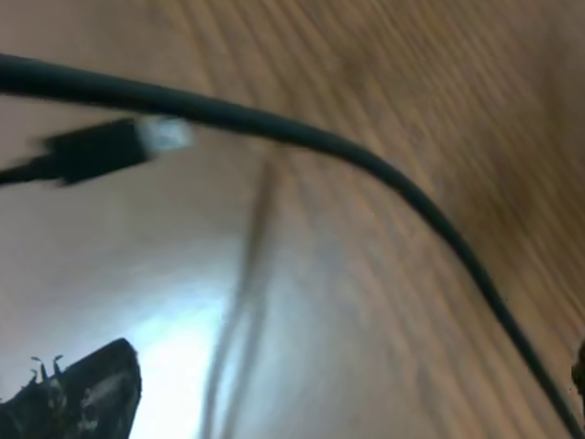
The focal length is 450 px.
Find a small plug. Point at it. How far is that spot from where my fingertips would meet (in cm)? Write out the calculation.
Where the fingertips would meet: pixel (347, 379), depth ≈ 9.5 cm
Small plug: pixel (107, 147), depth ≈ 24.2 cm
Forward = object depth − fingertip depth = 24.2 − 9.5 = 14.7 cm
Right of the fingertips ≈ -13.2 cm
Down from the fingertips ≈ -7.3 cm
Total distance = √(forward² + right² + down²) = √(14.7² + (-13.2)² + (-7.3)²) = 21.1 cm
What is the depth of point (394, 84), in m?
0.226
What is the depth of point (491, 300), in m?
0.219
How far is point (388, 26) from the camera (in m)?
0.227
